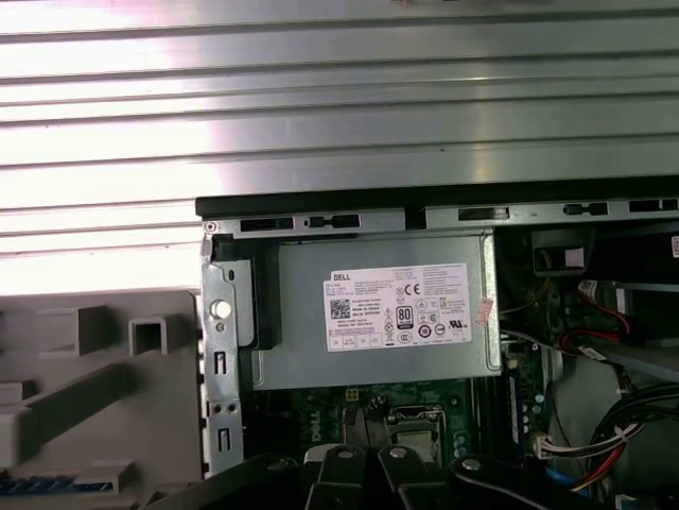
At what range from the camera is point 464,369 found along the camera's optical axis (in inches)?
8.81

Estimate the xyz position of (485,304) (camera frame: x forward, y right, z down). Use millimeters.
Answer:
(225, 78, 24)

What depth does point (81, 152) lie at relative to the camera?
1.250ft

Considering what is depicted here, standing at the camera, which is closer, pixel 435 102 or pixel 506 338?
pixel 506 338

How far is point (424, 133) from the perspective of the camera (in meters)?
0.39

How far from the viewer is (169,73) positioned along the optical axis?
0.39 m

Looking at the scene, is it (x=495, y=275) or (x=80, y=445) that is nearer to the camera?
(x=495, y=275)

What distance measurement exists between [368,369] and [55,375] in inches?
12.06

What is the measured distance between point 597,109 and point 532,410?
0.933ft

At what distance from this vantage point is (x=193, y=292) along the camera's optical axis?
1.246 feet

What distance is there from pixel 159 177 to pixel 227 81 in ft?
0.36

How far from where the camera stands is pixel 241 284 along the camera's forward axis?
0.688 feet

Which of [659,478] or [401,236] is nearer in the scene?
[401,236]

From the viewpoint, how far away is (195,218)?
0.38 m

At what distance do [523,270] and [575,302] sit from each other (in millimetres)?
50

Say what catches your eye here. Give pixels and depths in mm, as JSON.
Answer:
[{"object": "power supply", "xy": [377, 319], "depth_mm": 223}]

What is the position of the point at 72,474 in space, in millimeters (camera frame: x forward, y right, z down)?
(362, -233, 188)

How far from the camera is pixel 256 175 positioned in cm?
38.3
